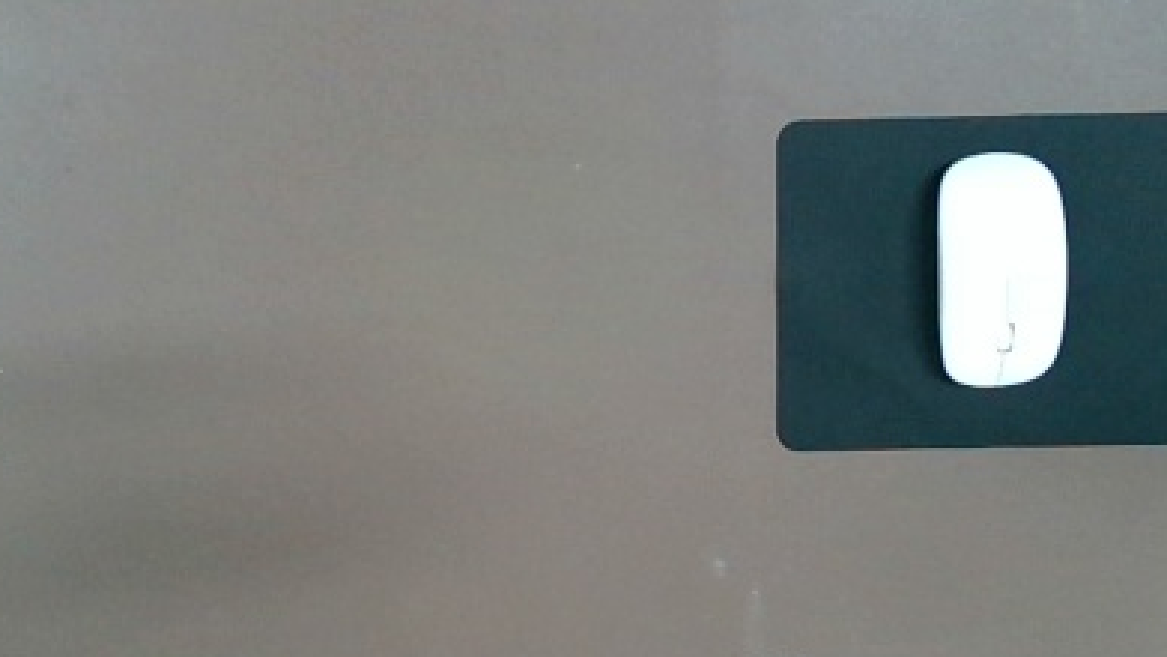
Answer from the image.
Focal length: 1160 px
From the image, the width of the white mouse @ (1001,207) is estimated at 6 cm.
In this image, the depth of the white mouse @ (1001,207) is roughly 54 cm.
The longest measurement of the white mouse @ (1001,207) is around 11 cm.
